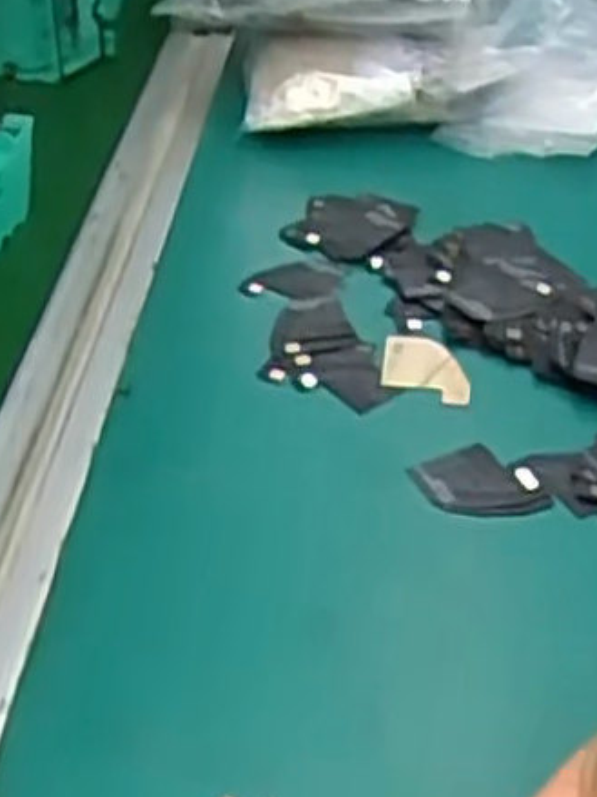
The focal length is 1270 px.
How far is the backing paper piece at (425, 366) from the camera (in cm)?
47.0
